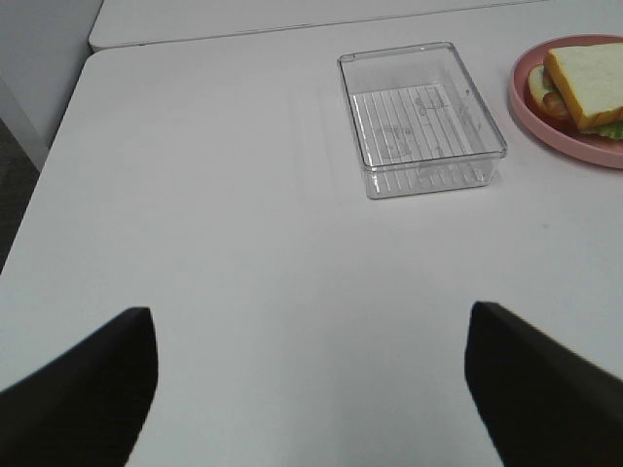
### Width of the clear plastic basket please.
143 millimetres

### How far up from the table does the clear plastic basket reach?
47 millimetres

